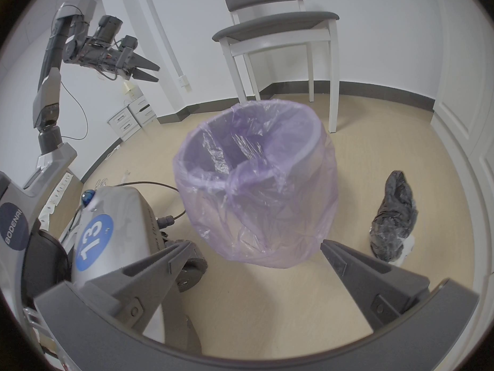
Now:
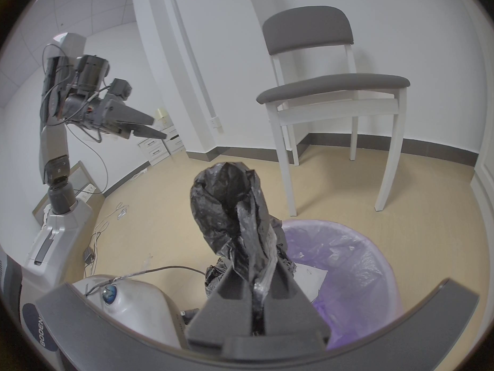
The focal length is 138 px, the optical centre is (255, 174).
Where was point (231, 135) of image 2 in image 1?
[199, 91]
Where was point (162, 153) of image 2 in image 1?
[133, 126]
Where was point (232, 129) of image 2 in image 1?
[200, 85]
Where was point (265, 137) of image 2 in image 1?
[230, 87]
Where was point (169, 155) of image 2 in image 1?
[140, 127]
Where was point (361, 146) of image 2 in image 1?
[320, 92]
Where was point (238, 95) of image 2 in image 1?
[203, 50]
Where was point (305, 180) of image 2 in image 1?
hidden
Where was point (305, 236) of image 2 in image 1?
[249, 115]
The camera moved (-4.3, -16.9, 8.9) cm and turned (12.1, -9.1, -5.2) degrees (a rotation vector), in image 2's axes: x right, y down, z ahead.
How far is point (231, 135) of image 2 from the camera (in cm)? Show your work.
Match in image 1: (199, 91)
Lens distortion: too large to triangulate
Depth by eye ≈ 106.3 cm
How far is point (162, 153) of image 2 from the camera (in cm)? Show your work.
Match in image 1: (133, 126)
Lens distortion: too large to triangulate
Depth by eye ≈ 207.4 cm
